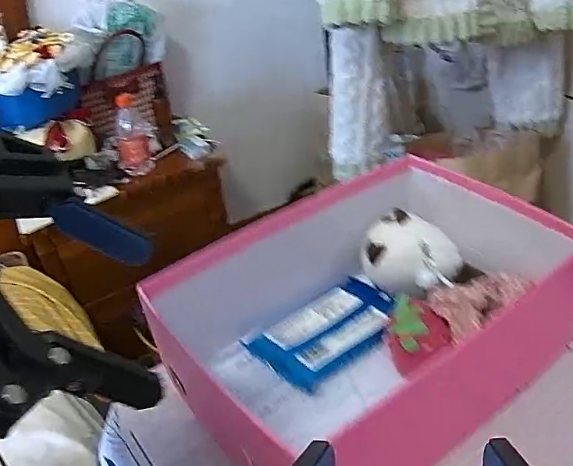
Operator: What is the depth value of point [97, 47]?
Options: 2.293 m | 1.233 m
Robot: 1.233 m
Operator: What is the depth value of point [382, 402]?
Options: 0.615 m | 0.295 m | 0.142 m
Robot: 0.295 m
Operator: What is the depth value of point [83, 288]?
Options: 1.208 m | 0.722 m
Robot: 1.208 m
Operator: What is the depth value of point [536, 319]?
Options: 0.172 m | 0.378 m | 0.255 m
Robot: 0.378 m
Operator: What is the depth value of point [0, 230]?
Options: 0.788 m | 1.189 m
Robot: 1.189 m
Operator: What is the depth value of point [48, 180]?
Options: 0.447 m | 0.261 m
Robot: 0.261 m
